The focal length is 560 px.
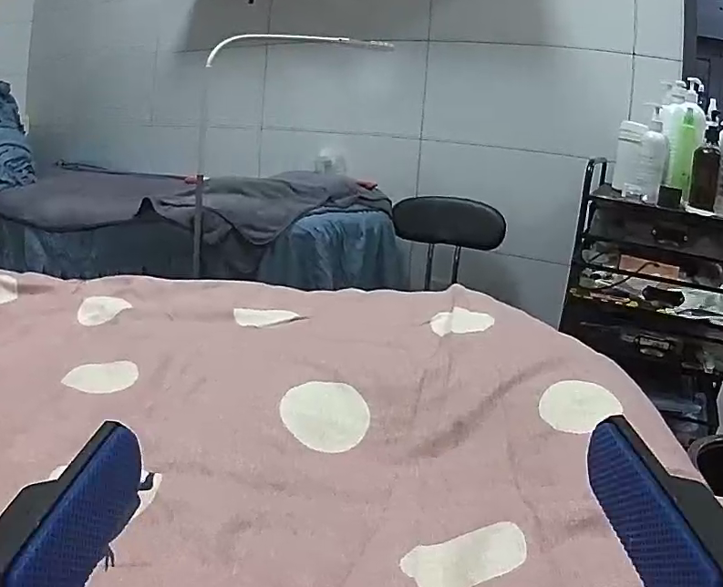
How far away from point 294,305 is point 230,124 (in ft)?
4.973

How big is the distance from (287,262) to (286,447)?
802 millimetres

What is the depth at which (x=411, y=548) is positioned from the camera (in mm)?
282

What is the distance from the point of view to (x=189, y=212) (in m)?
1.129

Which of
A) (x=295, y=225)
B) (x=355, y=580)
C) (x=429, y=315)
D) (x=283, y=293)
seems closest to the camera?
(x=355, y=580)

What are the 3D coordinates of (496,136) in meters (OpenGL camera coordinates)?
(0.379, 0.438, -1.496)

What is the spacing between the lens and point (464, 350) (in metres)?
0.483

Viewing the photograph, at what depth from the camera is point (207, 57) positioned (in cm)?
191.9

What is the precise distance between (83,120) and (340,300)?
2.321m

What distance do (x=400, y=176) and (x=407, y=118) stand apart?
0.584ft

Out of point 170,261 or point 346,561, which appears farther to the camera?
point 170,261

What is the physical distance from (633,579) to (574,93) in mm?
1402

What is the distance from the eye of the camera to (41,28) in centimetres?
243.5

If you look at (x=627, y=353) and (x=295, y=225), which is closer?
(x=627, y=353)

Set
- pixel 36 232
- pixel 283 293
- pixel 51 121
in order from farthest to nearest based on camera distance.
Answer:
pixel 51 121
pixel 36 232
pixel 283 293

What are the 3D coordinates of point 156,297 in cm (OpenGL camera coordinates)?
(-24.0, -0.6, -62.7)

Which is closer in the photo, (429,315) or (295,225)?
(429,315)

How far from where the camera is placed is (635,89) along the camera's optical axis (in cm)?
128.0

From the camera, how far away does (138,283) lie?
0.669m

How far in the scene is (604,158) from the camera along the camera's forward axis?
4.345 feet

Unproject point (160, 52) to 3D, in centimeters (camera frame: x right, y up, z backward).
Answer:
(-82.7, 97.6, -203.2)

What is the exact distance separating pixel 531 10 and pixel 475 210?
59.1cm

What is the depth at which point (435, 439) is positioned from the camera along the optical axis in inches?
15.84
